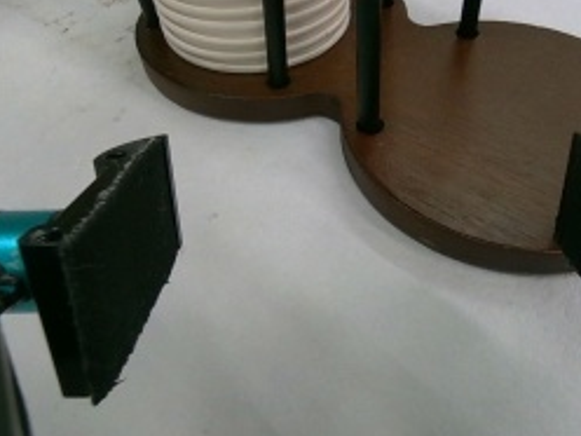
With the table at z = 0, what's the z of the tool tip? about 2.9cm
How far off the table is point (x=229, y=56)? about 1.9cm
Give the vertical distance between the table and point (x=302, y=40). about 2.1cm
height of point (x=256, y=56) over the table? about 1.9cm
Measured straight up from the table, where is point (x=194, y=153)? about 0.0cm
